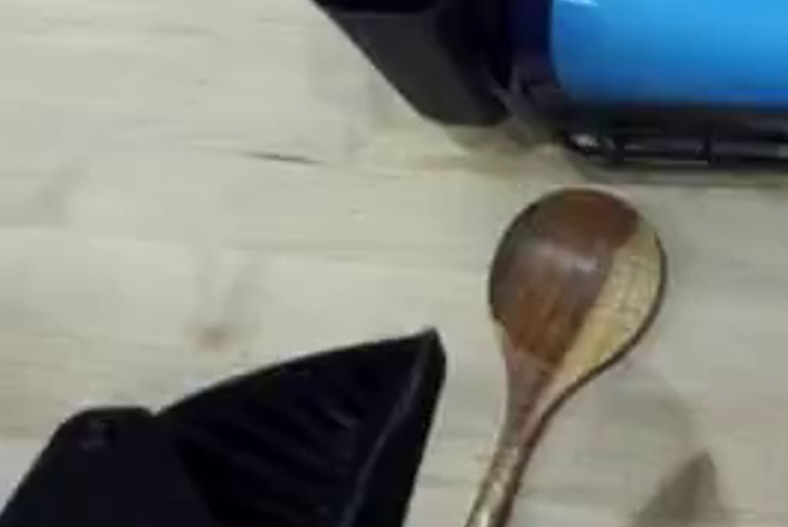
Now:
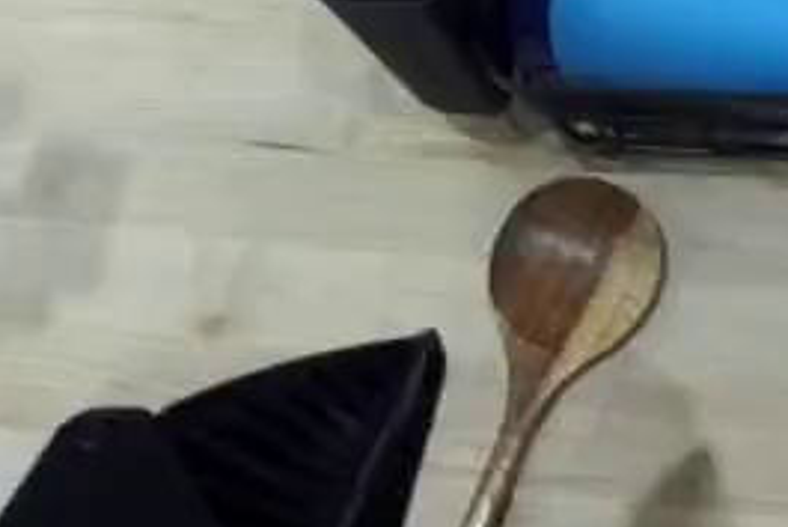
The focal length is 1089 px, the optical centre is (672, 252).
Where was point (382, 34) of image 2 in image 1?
[383, 46]
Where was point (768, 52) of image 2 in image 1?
[768, 64]
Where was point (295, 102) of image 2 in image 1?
[296, 114]
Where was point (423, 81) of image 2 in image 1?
[424, 94]
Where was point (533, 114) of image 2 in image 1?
[533, 127]
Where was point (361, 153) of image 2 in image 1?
[361, 164]
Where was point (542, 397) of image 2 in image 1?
[541, 408]
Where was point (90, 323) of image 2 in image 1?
[90, 333]
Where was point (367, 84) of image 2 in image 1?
[368, 96]
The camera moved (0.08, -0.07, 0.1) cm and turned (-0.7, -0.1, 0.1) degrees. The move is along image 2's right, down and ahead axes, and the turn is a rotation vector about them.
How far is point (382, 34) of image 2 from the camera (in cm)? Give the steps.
In image 1: (383, 46)
Lens distortion: small
With the camera's turn undone = (383, 46) rotated by (0.7, 0.1, -0.1) degrees = (384, 33)
Shift in x = 384 - 382 = 2 px, too small to triangulate
Depth by eye ≈ 38.2 cm
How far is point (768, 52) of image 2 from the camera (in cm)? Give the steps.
In image 1: (768, 64)
Lens distortion: small
With the camera's turn undone = (768, 64) rotated by (0.7, 0.1, -0.1) degrees = (770, 50)
Shift in x = 770 - 768 = 2 px, too small to triangulate
Depth by eye ≈ 37.4 cm
